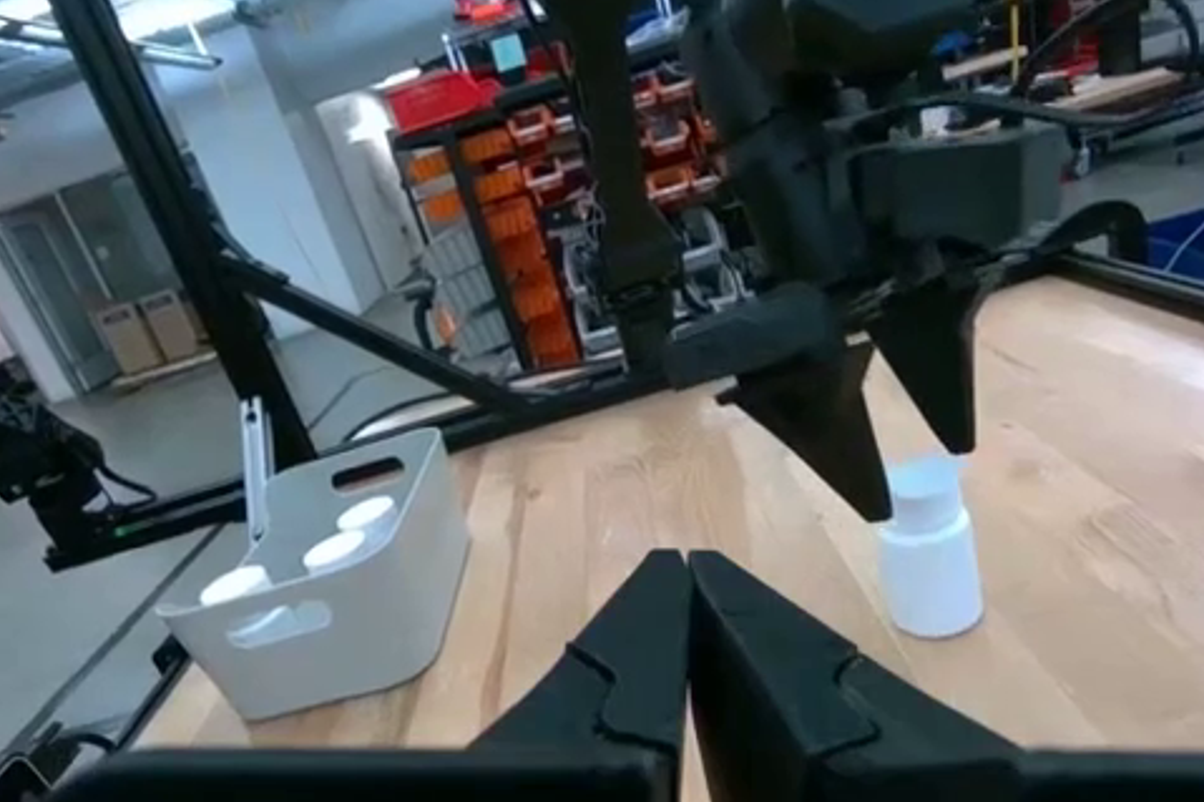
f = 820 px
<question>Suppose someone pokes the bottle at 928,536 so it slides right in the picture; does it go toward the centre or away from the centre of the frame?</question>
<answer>away from the centre</answer>
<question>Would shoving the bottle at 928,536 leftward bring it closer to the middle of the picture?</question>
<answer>yes</answer>
